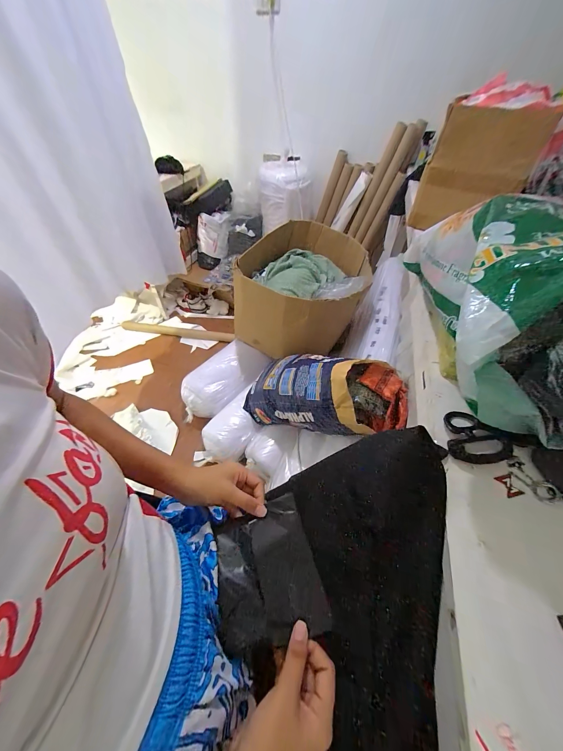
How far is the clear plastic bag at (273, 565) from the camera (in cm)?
31.5
